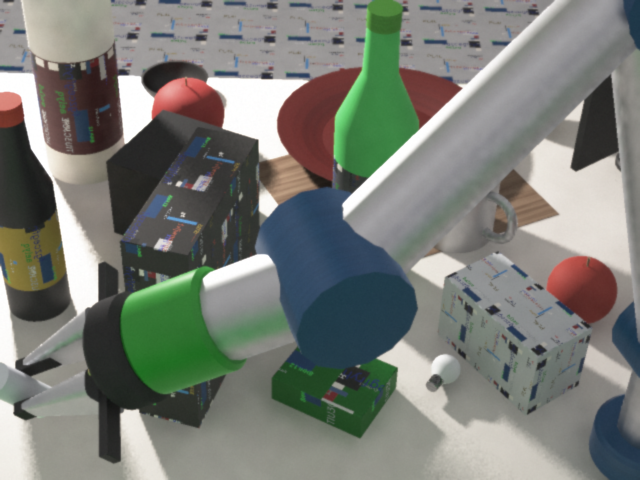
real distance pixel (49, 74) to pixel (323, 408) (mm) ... 456
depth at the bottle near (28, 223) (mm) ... 1028
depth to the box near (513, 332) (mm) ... 1002
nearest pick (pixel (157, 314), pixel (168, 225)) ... pixel (157, 314)
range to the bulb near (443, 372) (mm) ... 1039
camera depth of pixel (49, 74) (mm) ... 1181
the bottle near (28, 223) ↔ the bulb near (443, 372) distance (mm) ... 393
